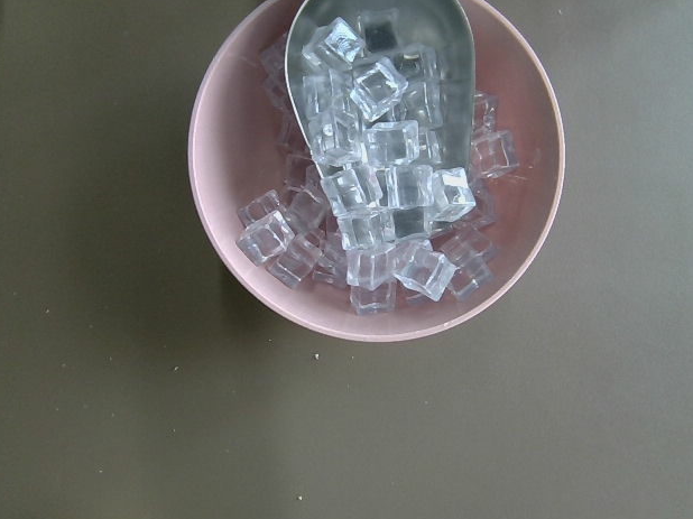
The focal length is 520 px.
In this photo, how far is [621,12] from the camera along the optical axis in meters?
0.379

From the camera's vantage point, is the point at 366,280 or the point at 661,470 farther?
the point at 661,470

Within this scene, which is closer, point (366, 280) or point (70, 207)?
point (366, 280)

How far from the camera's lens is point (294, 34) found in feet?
0.874

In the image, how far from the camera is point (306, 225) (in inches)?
12.47

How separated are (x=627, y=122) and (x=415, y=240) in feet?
0.679

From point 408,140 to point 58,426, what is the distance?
30.7cm

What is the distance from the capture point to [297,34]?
0.268 metres

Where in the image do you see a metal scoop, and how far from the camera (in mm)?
(425,18), 273 mm

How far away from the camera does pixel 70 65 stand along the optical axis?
1.197 ft

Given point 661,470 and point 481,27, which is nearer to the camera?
point 481,27

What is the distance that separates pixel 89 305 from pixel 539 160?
311 millimetres

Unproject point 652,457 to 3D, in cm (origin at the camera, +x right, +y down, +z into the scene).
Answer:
(22.1, 14.4, 37.5)

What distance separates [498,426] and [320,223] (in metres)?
0.197

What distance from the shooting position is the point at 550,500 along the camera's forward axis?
1.222ft

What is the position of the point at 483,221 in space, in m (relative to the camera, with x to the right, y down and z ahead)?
(0.087, -0.024, 0.328)

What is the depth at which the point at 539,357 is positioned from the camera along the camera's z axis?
0.374m

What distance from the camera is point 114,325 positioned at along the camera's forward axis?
363mm
